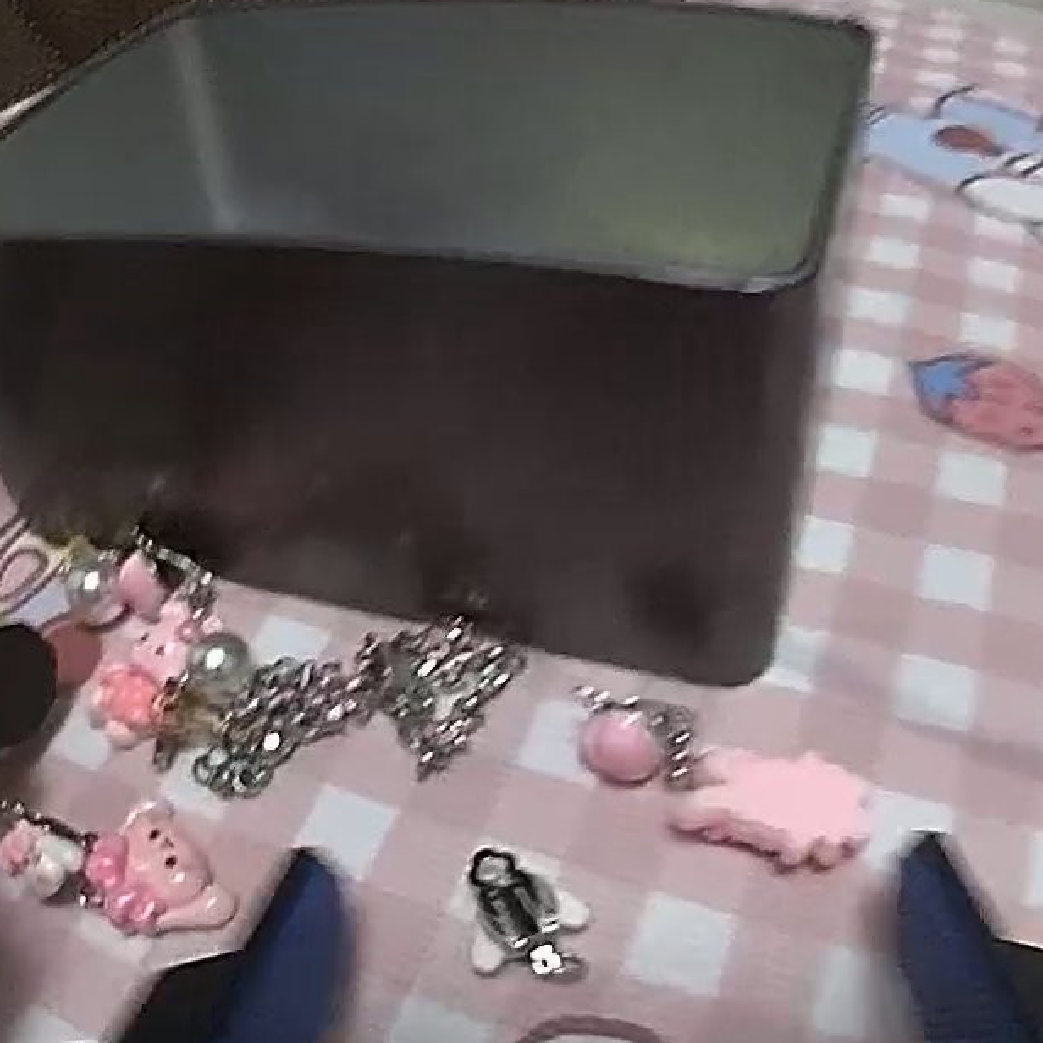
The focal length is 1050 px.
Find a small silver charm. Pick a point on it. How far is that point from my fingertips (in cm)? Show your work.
Where the fingertips would meet: at (616, 901), depth ≈ 12.9 cm
Small silver charm: at (513, 915), depth ≈ 13.2 cm
Forward = object depth − fingertip depth = 13.2 − 12.9 = 0.3 cm
Right of the fingertips ≈ -1.3 cm
Down from the fingertips ≈ 0.3 cm
Total distance = √(forward² + right² + down²) = √(0.3² + (-1.3)² + 0.3²) = 1.4 cm
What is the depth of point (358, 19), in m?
0.178
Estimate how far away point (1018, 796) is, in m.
0.140
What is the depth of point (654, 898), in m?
0.133
